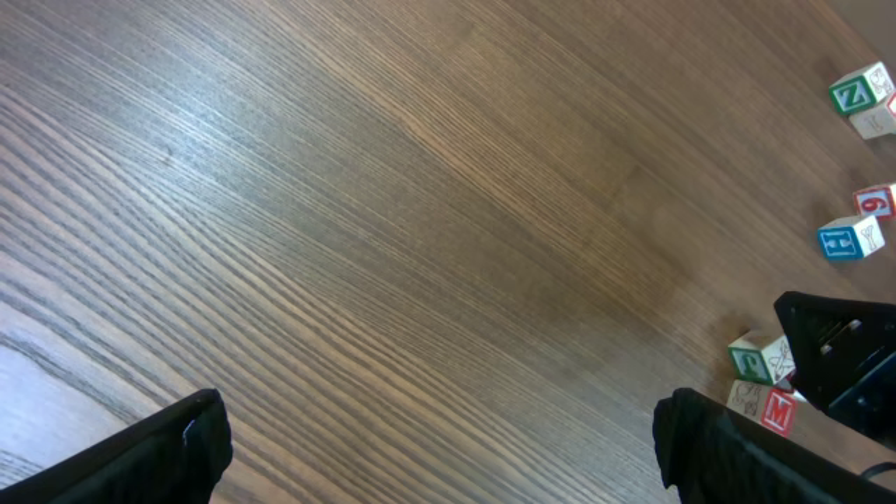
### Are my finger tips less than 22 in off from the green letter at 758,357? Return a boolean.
true

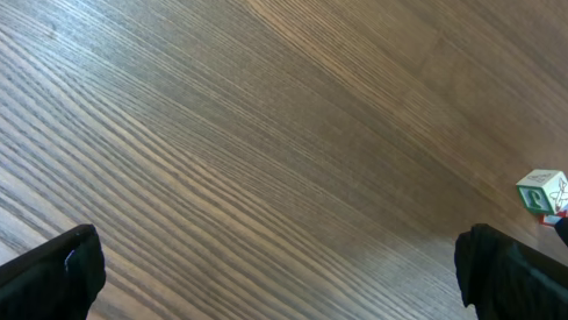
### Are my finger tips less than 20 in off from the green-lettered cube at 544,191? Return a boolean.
true

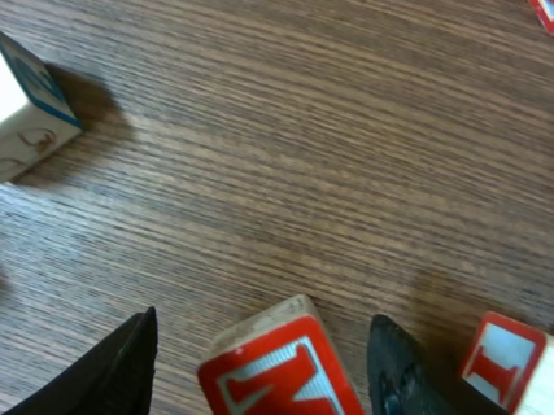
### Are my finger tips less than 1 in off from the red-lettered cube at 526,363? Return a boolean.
false

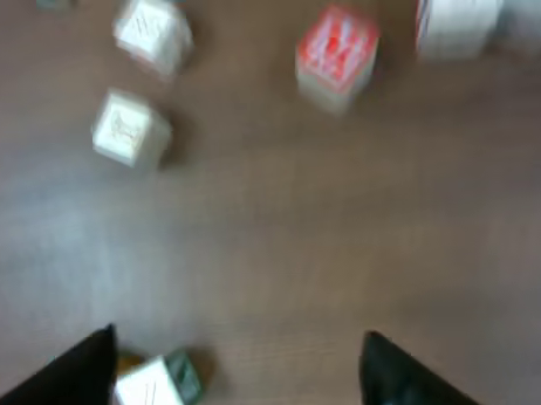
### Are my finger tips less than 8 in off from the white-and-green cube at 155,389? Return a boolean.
true

